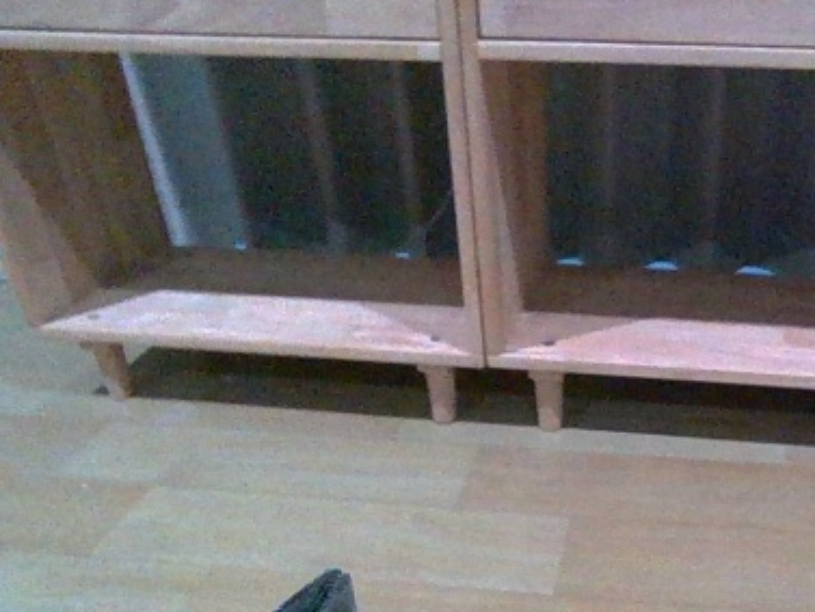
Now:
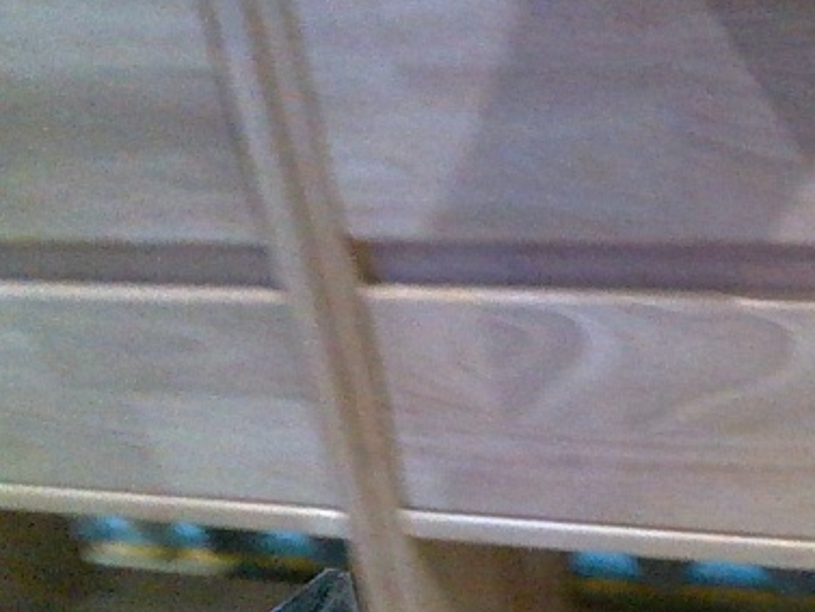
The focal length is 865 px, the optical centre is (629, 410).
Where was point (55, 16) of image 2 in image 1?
out of view
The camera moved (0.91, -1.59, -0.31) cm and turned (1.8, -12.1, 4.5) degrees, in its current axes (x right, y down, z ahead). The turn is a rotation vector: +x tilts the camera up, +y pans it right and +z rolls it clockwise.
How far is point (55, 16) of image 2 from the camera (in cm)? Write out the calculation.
Match in image 1: out of view, so can't triangulate
Depth ≈ 40.9 cm
